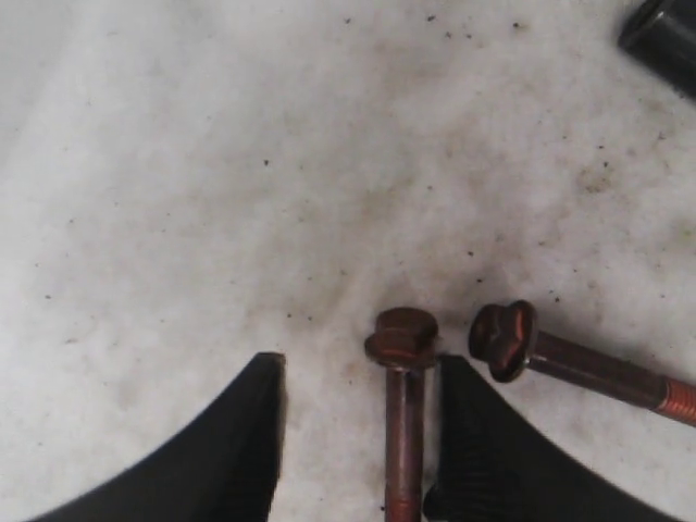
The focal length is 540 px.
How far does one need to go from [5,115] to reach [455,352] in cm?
12.7

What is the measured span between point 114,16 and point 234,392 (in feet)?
0.305

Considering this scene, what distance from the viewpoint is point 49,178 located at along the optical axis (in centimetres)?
13.5

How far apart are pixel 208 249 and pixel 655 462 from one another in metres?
0.130

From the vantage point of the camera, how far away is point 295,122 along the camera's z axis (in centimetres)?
13.0

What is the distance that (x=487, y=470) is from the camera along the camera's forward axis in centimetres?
7.8

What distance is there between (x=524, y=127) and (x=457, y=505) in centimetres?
8.4

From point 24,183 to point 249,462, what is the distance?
97 mm

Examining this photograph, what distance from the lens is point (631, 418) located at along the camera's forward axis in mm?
141

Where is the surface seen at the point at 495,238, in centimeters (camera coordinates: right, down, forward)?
(3.6, 0.0, 13.4)

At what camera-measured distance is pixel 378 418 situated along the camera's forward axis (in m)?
0.143

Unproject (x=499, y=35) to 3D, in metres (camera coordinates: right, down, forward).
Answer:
(0.035, -0.047, 0.125)

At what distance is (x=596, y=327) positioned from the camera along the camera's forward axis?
0.137m

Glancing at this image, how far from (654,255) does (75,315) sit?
5.80 inches

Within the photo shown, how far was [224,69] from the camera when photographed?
0.423ft

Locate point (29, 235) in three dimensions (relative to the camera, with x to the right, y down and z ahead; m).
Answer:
(-0.081, -0.001, 0.138)

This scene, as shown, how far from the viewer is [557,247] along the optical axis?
13.4 cm

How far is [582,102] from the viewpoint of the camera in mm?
127
